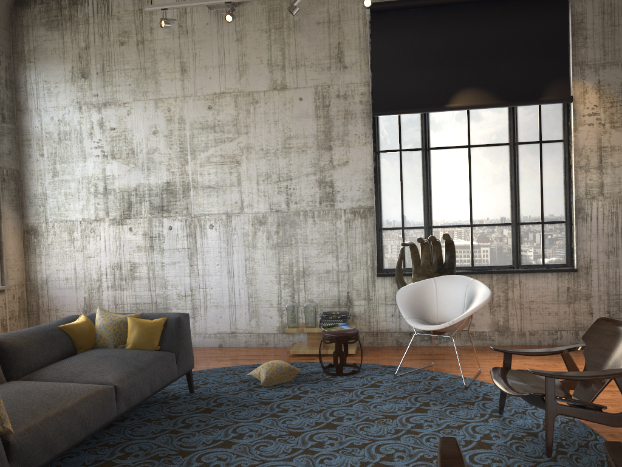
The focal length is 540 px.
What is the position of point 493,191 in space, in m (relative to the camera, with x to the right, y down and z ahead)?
(2.39, -0.77, 7.04)

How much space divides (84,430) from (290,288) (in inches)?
161

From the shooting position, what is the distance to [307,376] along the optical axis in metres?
5.83

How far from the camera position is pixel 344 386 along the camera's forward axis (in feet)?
17.8

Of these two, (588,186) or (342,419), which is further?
(588,186)

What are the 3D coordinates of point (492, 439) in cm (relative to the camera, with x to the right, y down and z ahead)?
(133, 138, 392)

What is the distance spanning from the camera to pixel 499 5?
680cm

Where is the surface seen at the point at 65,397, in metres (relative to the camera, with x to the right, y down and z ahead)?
(-1.62, 0.97, 3.57)

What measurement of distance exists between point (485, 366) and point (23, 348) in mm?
4569

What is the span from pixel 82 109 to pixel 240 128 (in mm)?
2364

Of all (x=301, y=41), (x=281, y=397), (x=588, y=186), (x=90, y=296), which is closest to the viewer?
(x=281, y=397)

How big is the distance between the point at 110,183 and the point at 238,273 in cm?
228

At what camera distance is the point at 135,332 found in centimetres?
489

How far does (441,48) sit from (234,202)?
3.40 metres

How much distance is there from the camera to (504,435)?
4.01 metres

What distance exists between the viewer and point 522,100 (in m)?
6.71

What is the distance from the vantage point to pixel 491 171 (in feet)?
23.1

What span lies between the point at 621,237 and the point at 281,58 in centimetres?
496

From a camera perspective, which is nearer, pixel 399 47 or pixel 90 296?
pixel 399 47

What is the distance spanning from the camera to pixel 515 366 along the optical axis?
19.5 feet

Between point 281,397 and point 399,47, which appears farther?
point 399,47

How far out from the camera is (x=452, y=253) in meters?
6.56

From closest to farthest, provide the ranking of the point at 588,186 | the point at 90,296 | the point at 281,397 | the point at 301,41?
the point at 281,397 → the point at 588,186 → the point at 301,41 → the point at 90,296
